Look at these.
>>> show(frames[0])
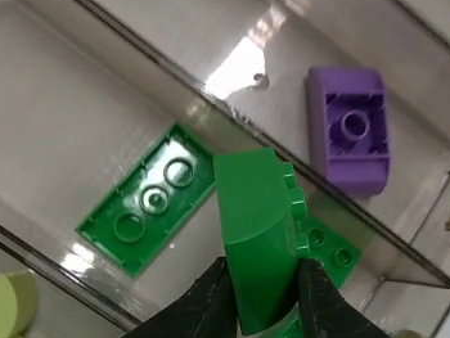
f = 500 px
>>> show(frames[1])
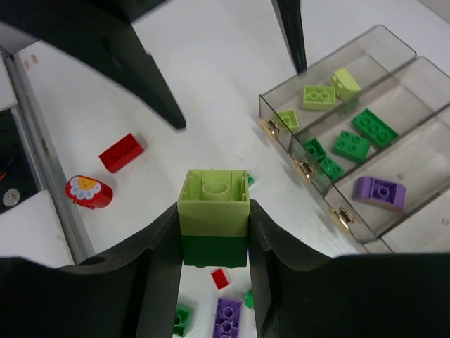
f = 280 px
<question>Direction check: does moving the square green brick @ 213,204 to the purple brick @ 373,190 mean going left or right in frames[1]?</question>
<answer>right</answer>
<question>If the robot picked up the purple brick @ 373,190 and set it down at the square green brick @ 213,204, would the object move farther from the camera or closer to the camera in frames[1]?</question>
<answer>closer</answer>
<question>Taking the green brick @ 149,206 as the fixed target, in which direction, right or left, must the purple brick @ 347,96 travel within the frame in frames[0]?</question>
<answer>left</answer>
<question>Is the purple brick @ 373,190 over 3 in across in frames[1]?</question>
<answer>no</answer>
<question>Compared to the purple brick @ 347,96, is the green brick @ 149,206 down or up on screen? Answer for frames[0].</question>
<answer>down</answer>
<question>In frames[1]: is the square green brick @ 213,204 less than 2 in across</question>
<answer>yes</answer>
